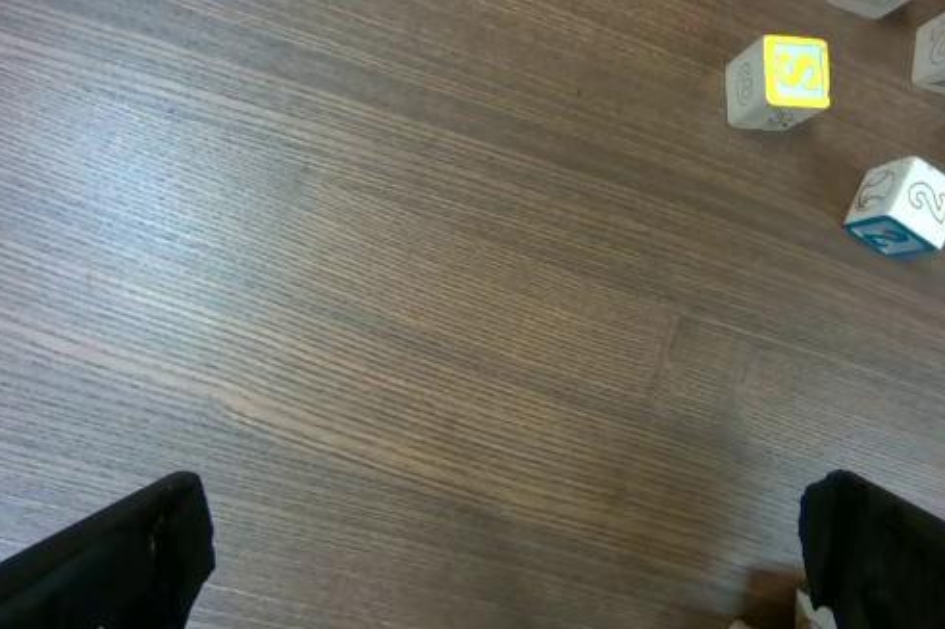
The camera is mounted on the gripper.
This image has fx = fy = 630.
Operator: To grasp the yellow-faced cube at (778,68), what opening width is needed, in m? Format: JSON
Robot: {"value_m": 0.041}
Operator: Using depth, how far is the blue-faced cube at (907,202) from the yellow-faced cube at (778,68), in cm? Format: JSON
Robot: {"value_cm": 7.9}
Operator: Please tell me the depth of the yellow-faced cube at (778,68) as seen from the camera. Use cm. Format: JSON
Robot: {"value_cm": 25.2}
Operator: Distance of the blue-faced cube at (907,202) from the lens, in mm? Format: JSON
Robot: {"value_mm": 260}
